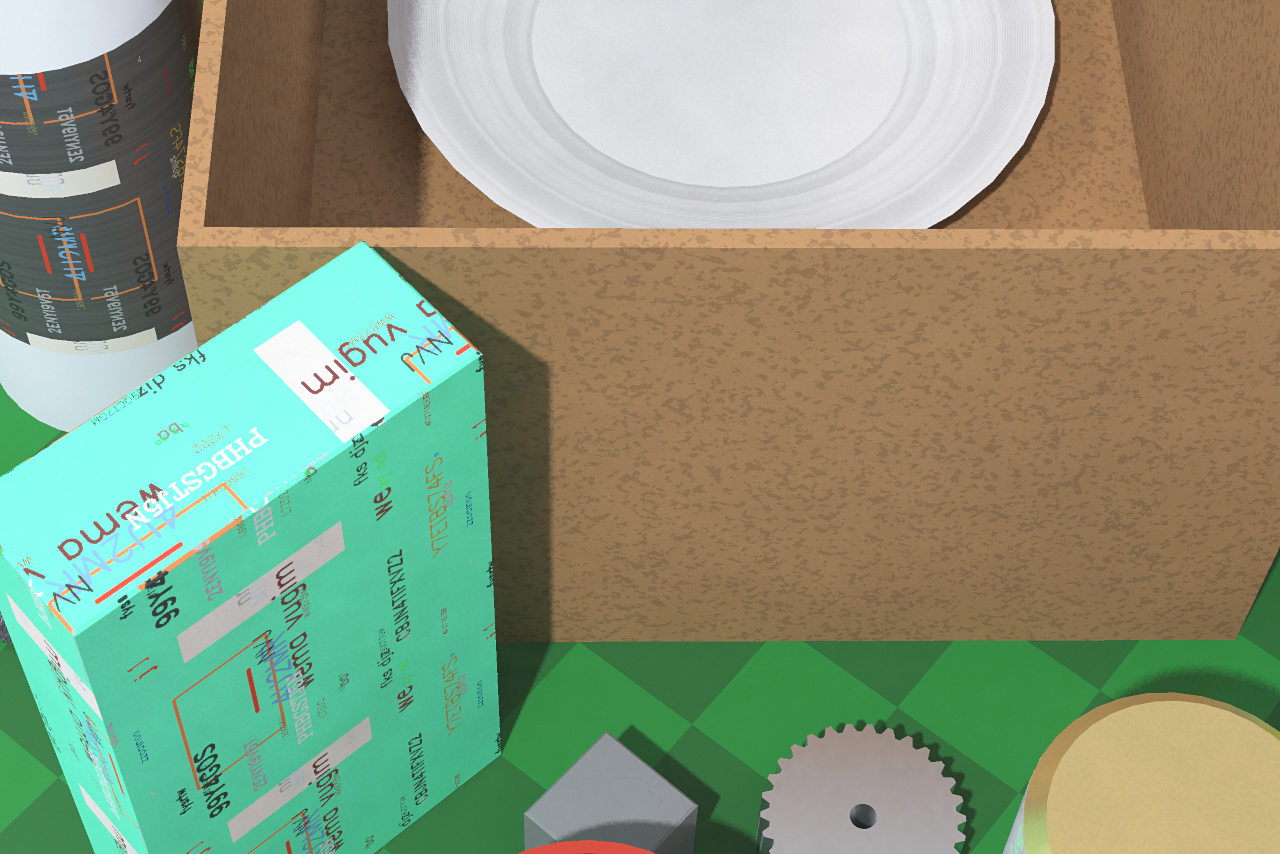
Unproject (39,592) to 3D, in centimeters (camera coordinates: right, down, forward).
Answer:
(-11.0, 3.0, 44.6)

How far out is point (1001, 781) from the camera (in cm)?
62.7

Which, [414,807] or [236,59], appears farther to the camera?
[414,807]

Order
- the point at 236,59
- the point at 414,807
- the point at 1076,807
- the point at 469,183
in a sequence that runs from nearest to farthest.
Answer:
the point at 1076,807 → the point at 236,59 → the point at 414,807 → the point at 469,183

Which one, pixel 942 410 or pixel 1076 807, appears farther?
pixel 942 410

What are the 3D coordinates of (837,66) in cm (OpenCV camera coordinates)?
(6.1, -11.2, 75.3)

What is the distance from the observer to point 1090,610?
63.7cm

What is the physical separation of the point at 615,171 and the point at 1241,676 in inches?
9.18

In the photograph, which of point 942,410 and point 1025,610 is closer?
point 942,410

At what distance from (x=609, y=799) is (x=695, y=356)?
119 mm

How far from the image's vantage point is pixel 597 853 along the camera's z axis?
527 mm

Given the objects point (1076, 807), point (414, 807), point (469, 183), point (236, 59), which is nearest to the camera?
point (1076, 807)

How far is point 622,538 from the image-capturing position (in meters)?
0.602

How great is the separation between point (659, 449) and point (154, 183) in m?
0.144

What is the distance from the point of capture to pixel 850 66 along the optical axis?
753mm

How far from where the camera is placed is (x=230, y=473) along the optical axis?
46.1cm

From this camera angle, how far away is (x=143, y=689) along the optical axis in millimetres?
472

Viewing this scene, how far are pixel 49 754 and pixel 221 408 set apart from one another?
192 mm

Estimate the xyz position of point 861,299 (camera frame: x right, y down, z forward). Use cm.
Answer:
(4.8, -2.7, 52.2)

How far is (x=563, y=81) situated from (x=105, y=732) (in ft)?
1.077

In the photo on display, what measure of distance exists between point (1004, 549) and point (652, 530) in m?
0.089

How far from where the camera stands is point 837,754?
23.94 inches

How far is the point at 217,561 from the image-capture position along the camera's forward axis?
45.9cm
